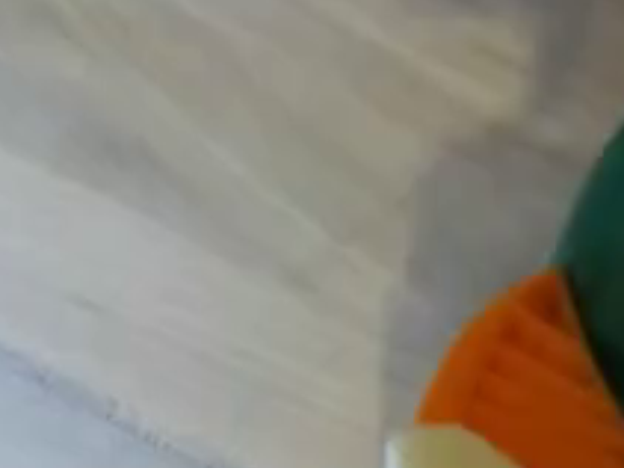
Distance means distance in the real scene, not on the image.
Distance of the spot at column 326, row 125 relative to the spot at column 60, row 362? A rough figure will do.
4 inches

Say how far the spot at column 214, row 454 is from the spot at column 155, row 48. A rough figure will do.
4 inches

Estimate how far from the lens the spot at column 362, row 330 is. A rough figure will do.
10 inches

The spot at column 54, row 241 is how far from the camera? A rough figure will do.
11 inches

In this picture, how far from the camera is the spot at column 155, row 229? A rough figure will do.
11 inches

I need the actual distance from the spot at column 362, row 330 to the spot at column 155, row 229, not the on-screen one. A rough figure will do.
2 inches

